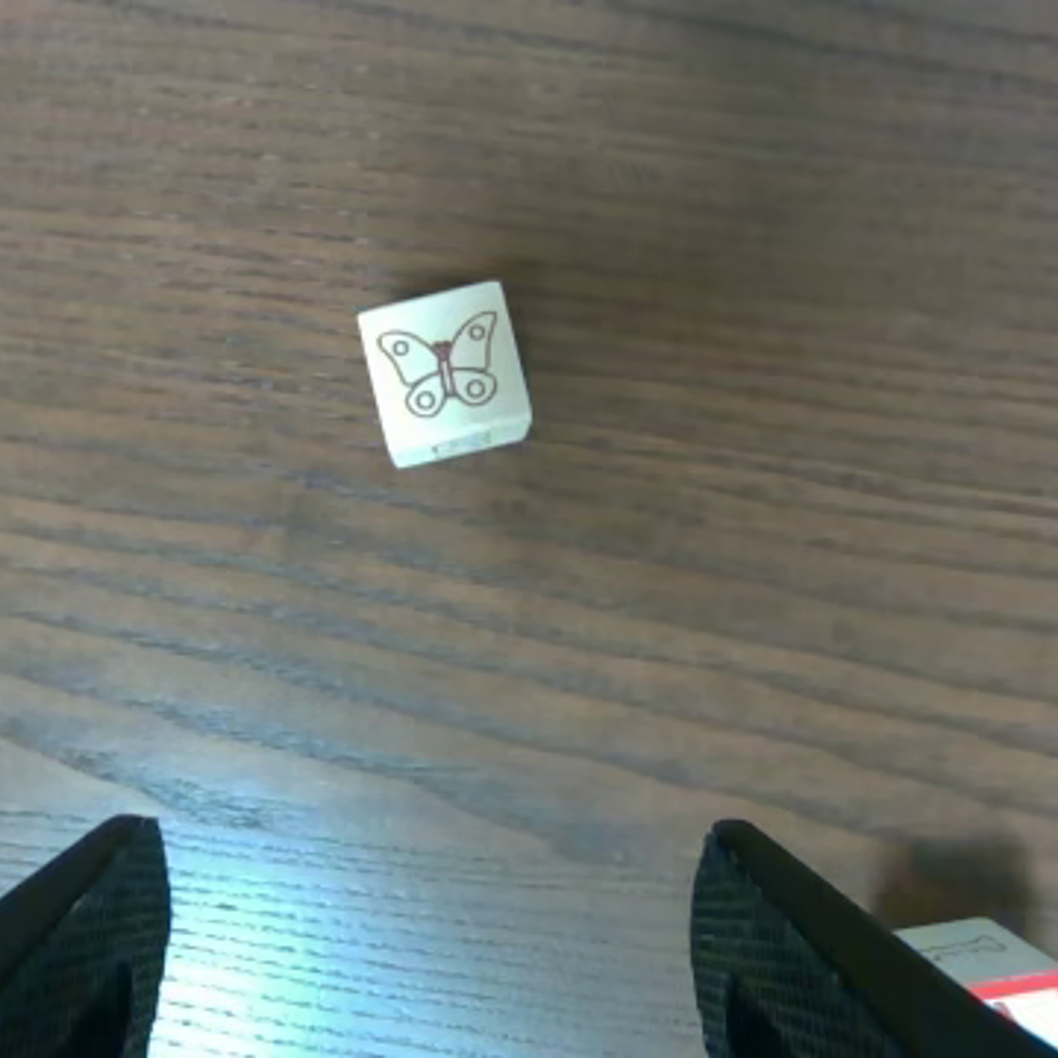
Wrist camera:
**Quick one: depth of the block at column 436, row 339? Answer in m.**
0.194

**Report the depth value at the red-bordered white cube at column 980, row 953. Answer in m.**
0.196

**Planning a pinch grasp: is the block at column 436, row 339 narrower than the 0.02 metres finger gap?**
no

